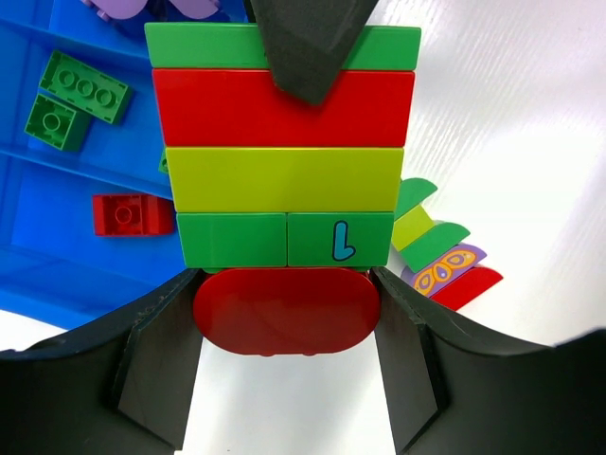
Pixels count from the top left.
At full length, the green brick located at <70, 80> measures close to 6 centimeters.
The Euclidean distance from the green brick located at <70, 80> to the blue tray located at <66, 275> measures 15 centimeters.
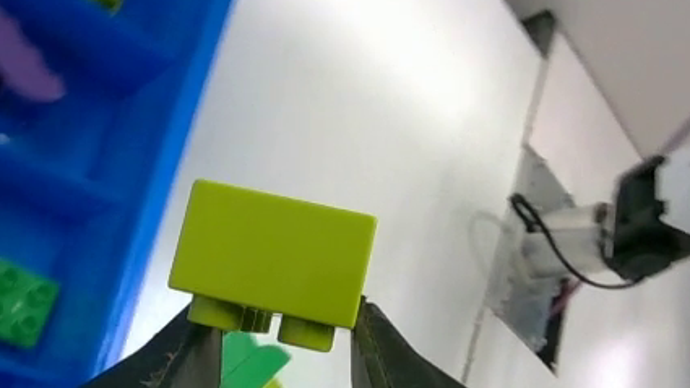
The Euclidean distance from the blue tray located at <72, 179> to the yellow-green brick located at <263, 252> measures 20 centimeters.
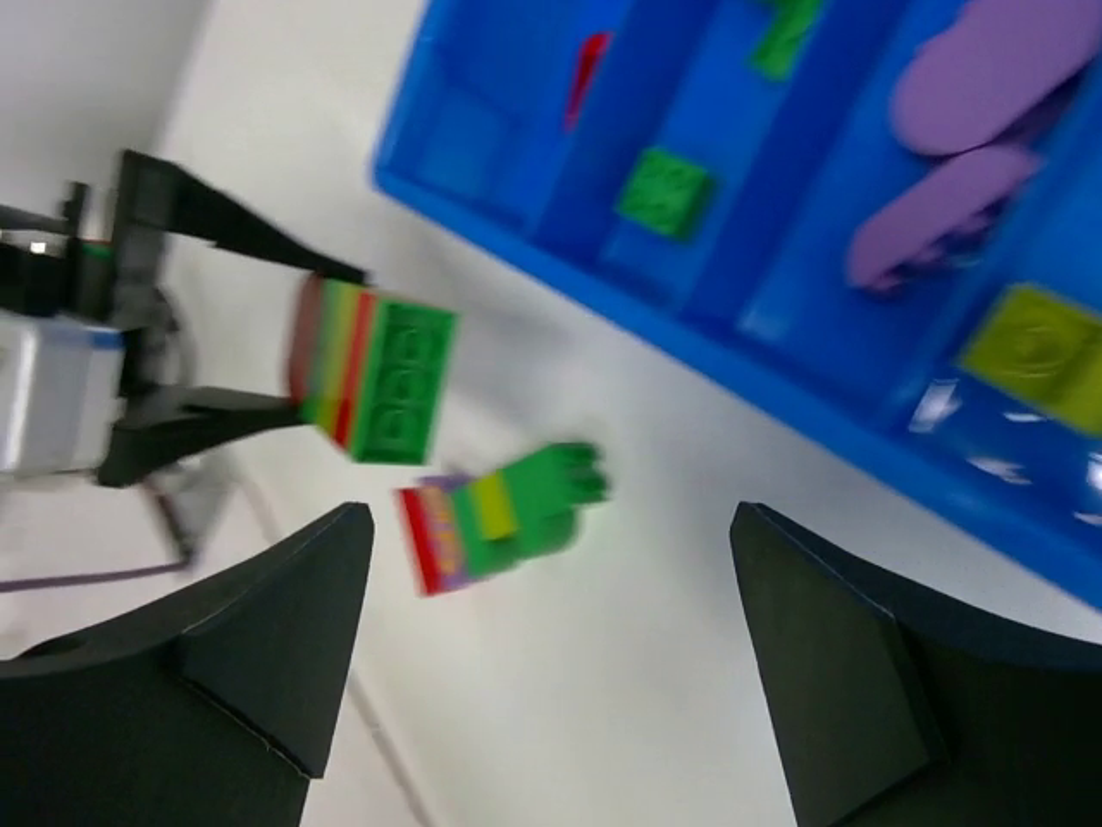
The Euclidean distance from the green end brick located at <667, 193> to the blue tray located at <751, 302> measures 6 centimeters.
